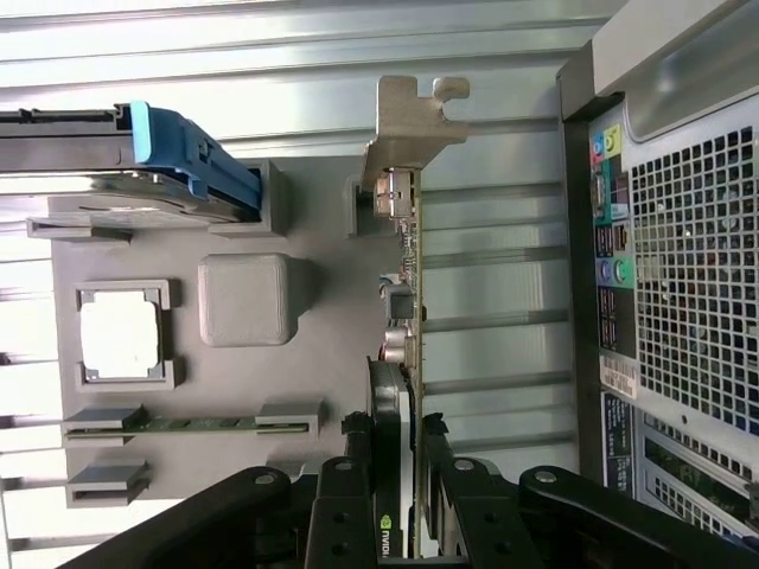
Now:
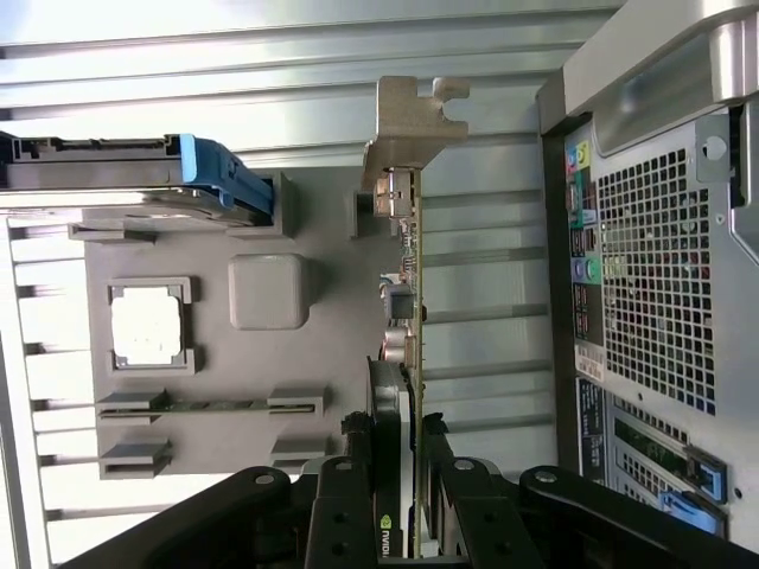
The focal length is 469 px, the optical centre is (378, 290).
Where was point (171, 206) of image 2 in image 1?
[130, 196]
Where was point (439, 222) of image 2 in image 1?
[445, 218]
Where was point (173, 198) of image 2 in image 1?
[131, 185]
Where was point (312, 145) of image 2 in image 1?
[308, 132]
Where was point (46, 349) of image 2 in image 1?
[11, 359]
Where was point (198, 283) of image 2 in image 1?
[178, 287]
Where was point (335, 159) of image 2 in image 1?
[331, 148]
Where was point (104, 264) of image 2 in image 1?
[73, 266]
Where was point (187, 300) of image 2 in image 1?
[166, 305]
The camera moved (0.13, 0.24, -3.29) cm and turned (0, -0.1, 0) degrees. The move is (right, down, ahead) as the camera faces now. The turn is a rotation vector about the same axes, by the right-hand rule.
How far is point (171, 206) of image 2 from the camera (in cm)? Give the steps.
Same point in image 1: (130, 196)
Lens distortion: small
Without the rotation = (130, 196) rotated by (0, 0.1, 0) degrees = (131, 196)
Shift in x = 131 - 171 = -40 px
Pixels from centre = 131 - 378 = -247 px
Depth = (focal length * move right - pixels from centre * move ahead) / shift = (469 * 0.13 - (-247) * (-3.29)) / (-40) = (60.97 - 812.63) / (-40) = -751.66 / (-40) = 18.8 cm
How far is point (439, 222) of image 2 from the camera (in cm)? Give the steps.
Same point in image 1: (445, 218)
Lens distortion: small
Without the rotation = (445, 218) rotated by (0, 0.1, 0) degrees = (446, 218)
Shift in x = 446 - 439 = 7 px, too small to triangulate
Depth ~ 32.3 cm
